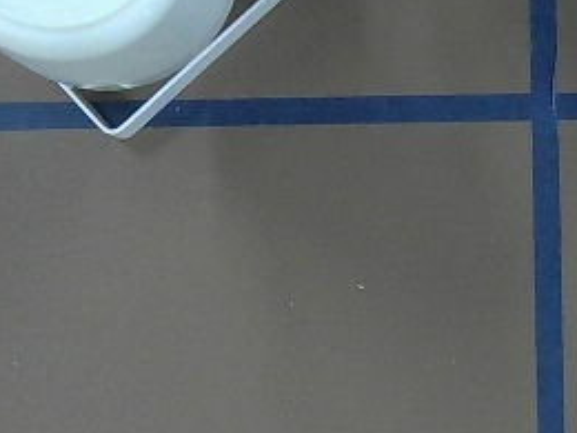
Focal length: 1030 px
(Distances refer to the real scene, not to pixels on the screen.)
The segment joining the spot at pixel (25, 194) and the spot at pixel (36, 225) has a length of 1.2cm.
The range from the camera to the spot at pixel (345, 83) is 36.8cm.
The depth of the spot at pixel (489, 212) is 36.2cm.
Going straight from the spot at pixel (129, 160) to the spot at pixel (571, 283) covers 16.2cm.
